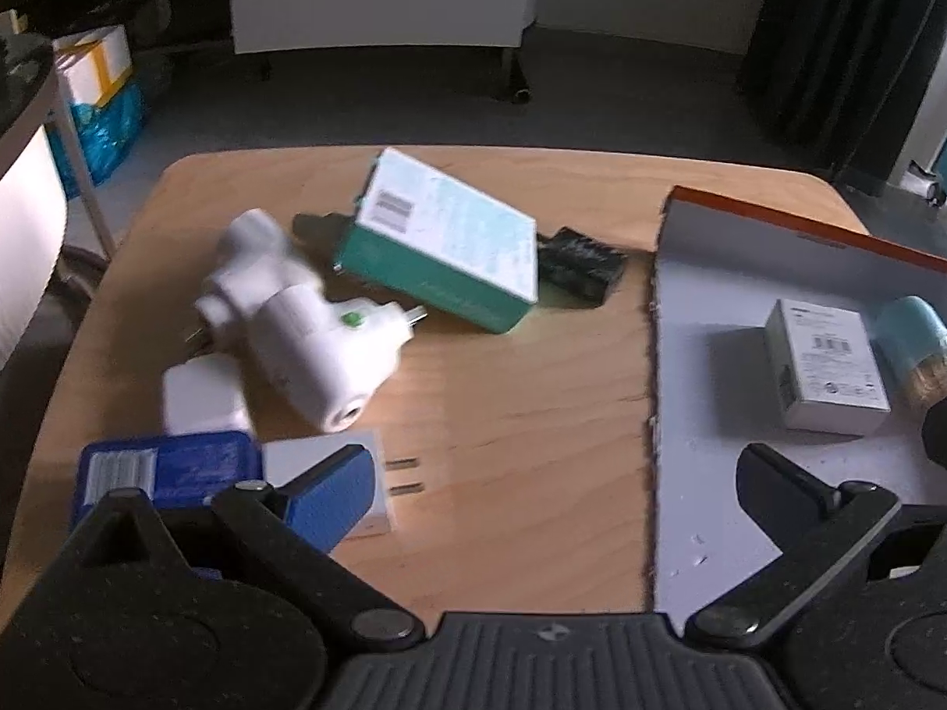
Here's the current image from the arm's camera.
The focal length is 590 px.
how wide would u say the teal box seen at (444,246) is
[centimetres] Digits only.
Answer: 9.6
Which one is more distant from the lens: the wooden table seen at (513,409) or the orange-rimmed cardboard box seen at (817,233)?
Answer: orange-rimmed cardboard box
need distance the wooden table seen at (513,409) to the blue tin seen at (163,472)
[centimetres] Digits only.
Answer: 15.8
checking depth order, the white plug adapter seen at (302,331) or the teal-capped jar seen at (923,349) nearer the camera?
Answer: white plug adapter
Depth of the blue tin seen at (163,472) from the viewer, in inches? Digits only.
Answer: 7.2
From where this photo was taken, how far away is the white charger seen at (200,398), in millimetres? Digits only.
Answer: 215
